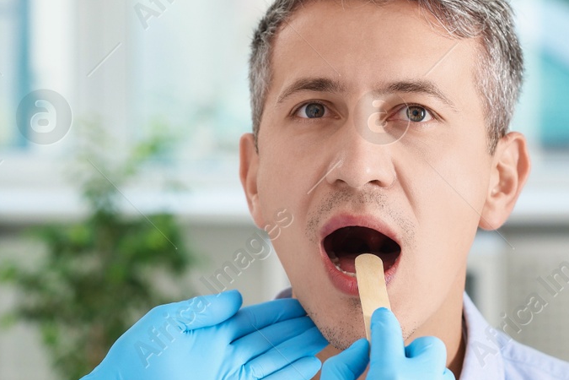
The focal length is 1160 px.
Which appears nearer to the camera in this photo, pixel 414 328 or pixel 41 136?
pixel 414 328

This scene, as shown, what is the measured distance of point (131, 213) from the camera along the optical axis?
4.06 m

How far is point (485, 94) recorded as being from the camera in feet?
4.78

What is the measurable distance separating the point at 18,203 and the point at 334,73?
3219 millimetres

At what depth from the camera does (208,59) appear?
460 cm

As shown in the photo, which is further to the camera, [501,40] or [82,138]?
[82,138]

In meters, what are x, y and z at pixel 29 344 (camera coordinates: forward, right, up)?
(4.36, -0.98, -0.59)

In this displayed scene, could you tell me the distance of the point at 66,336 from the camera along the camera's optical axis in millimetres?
4121

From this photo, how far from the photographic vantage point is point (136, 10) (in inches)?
181

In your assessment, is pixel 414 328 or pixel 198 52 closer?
pixel 414 328

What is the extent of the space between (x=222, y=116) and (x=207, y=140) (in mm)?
112

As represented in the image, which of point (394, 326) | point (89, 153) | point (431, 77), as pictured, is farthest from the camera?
point (89, 153)

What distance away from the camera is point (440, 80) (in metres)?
1.40

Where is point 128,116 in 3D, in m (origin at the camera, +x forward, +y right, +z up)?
(4.62, -0.62, 0.29)

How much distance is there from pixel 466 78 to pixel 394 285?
0.26 metres

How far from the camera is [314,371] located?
4.35 feet

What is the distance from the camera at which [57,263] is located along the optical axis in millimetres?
3917

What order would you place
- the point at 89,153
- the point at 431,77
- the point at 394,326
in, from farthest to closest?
the point at 89,153 → the point at 431,77 → the point at 394,326

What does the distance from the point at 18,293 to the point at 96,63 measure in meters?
0.98

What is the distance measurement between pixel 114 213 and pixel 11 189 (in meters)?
0.90

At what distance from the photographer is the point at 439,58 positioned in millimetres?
1398

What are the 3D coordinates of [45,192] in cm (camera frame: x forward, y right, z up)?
(464, -96, -1)

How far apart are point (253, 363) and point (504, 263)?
301cm
